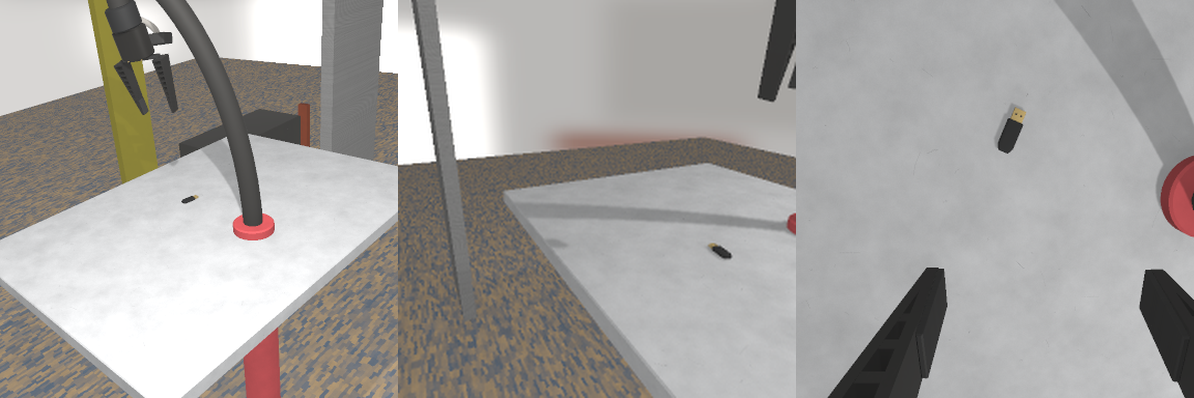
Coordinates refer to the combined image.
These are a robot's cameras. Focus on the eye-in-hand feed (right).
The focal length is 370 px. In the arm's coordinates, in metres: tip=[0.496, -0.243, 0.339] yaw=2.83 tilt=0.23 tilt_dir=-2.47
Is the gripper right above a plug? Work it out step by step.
Plug: pixel (1012, 131)
Going straight down, the gripper lands at: (997, 183)
Offset right in the image: about 0.014 m
Offset up in the image: about 0.053 m
Image right, in the arm's axes = (cos(yaw), sin(yaw)) = (cos(2.83), sin(2.83)) = (-0.952, 0.307)
Image up, in the arm's axes = (-sin(yaw), cos(yaw)) = (-0.307, -0.952)
Move = offset right * image right + offset up * image up = 0.014 * (-0.952, 0.307) + 0.053 * (-0.307, -0.952) = (-0.030, -0.046) m
Target = tip + move = (0.496, -0.243) + (-0.030, -0.046) = (0.466, -0.289) m
Length of the move = sqrt((-0.030)^2 + (-0.046)^2) = 0.055 m
Lined up (within 0.02 m)? 0.055 >= 0.02, so no
